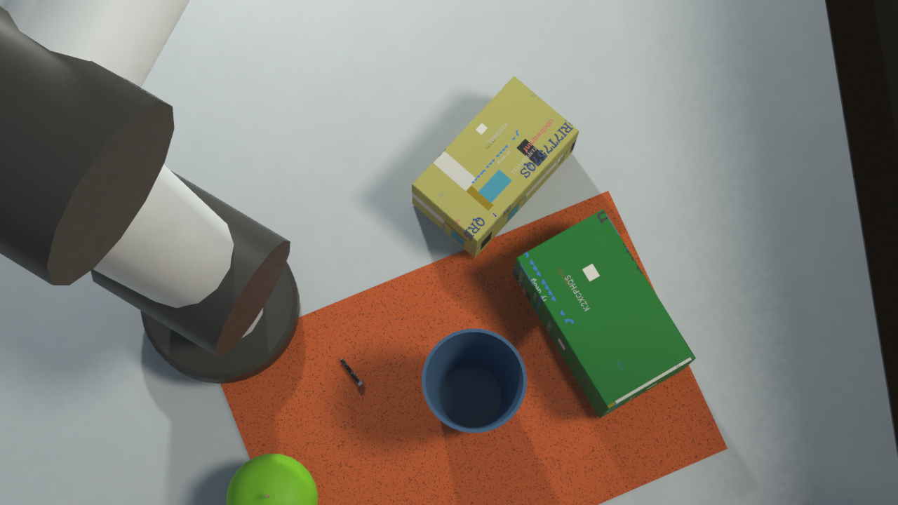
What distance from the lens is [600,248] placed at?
132.0 centimetres

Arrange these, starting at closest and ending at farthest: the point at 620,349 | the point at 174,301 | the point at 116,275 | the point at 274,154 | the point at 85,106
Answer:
1. the point at 85,106
2. the point at 116,275
3. the point at 174,301
4. the point at 620,349
5. the point at 274,154

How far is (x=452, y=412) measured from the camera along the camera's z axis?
53.03 inches

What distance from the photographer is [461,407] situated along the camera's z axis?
134.8 centimetres

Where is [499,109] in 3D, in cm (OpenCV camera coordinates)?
(4.4, -12.7, 134.5)

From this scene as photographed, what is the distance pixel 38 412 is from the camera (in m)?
1.346

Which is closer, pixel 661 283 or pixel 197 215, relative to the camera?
pixel 197 215

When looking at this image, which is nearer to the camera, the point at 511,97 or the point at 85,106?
the point at 85,106

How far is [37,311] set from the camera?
4.482 feet

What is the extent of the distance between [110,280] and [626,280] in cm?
44.1

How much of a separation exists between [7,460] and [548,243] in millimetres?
512

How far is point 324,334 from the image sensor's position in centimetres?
136.5

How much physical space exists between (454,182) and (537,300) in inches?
4.98

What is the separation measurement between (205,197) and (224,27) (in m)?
0.316

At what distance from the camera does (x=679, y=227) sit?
1.394 m

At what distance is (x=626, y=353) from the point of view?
51.15 inches

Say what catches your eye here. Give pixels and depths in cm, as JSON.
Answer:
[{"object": "bolt", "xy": [352, 373], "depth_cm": 135.3}]

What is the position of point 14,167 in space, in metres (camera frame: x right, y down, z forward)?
(-0.199, -0.039, 0.696)
